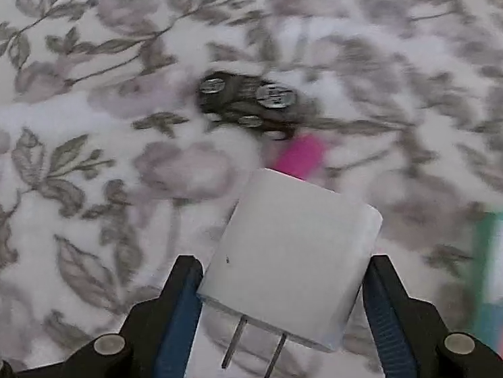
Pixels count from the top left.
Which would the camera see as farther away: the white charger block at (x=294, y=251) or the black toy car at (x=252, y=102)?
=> The black toy car.
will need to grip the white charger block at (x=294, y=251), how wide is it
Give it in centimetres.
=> 3.9 cm.
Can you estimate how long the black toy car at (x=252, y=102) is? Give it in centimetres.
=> 7.1 cm.
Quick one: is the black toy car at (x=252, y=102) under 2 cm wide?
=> No.
